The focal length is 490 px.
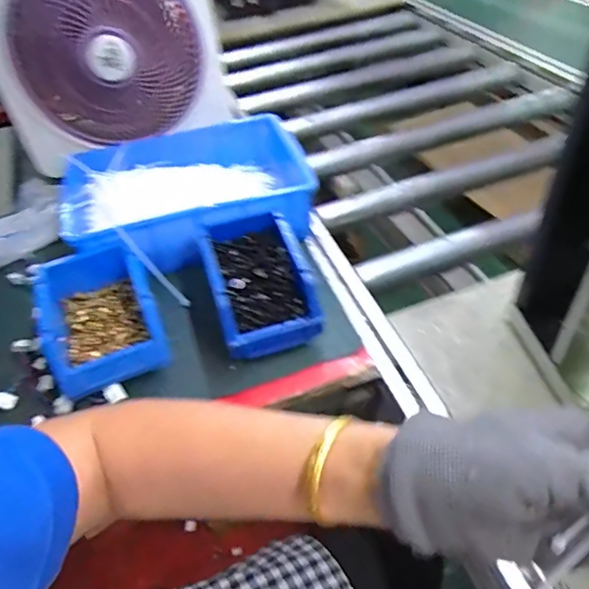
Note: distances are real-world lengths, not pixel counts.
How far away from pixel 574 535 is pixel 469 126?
0.896m

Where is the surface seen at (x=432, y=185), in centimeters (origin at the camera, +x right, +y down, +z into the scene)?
(22.2, -17.4, 79.0)

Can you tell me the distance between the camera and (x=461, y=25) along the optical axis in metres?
1.360

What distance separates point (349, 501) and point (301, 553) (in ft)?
1.078

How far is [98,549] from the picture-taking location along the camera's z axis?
0.816 m

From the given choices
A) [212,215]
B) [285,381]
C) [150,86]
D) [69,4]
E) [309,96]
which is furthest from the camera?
[309,96]

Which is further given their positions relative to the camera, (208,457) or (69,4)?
(69,4)

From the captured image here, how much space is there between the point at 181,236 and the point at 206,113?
16.66 inches

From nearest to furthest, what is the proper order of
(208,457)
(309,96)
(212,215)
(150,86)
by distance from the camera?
(208,457) < (212,215) < (150,86) < (309,96)

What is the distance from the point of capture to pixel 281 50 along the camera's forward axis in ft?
4.108

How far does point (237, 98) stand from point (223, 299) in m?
0.736

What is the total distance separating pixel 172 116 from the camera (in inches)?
34.19

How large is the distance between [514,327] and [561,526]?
1.147 feet

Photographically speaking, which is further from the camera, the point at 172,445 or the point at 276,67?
the point at 276,67

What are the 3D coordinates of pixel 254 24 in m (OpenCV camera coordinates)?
(-0.109, -0.740, 1.349)

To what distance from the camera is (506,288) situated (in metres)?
0.570

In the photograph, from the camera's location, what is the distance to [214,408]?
33.0 centimetres

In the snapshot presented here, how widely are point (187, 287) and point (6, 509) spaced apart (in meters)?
0.345

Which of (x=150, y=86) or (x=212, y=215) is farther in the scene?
(x=150, y=86)

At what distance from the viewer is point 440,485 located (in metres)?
0.229

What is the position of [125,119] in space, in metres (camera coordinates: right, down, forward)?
(-0.301, -0.312, 0.879)

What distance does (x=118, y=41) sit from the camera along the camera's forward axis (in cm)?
70.1

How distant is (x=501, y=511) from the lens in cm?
22.3
